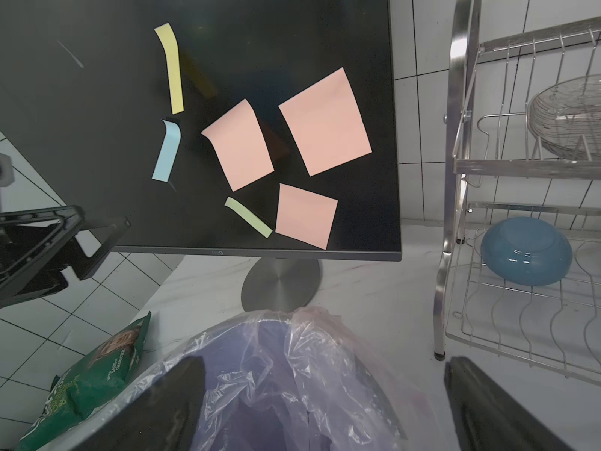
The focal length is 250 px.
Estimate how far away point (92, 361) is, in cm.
54.5
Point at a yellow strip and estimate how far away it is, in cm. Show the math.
Pixel: (232, 202)
Edges: (226, 199), (270, 234)
Span in pixels = sqrt((270 - 226)^2 + (234 - 199)^2) = 56 px
Physical span ≈ 7.8 cm
Distance from the camera = focal length * physical span / span in pixels = 250 * 7.8 / 56 = 34.8 cm
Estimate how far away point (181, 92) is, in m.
0.287
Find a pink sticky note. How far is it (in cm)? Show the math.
Pixel: (322, 115)
Edges: (293, 135), (358, 109)
Span in pixels = sqrt((358 - 293)^2 + (135 - 109)^2) = 70 px
Physical span ≈ 7.6 cm
Distance from the camera = focal length * physical span / span in pixels = 250 * 7.6 / 70 = 27.1 cm
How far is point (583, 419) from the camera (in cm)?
31.0
